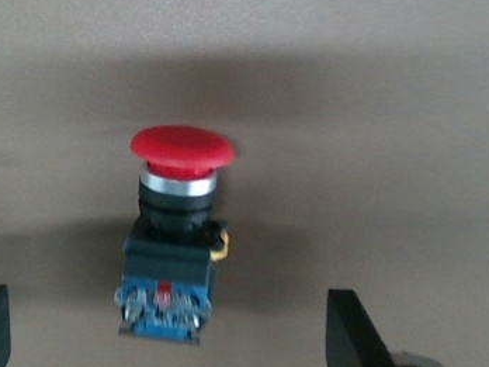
[request] If I'm looking through this camera, how far away is the red cap located at [179, 152]? Reply in plain English.
[reply] The range from the camera to the red cap located at [179, 152] is 7.8 inches.
[request] What does the red cap located at [179, 152] measure lengthwise? Reply in plain English.
[reply] The estimated length of the red cap located at [179, 152] is 1.5 inches.
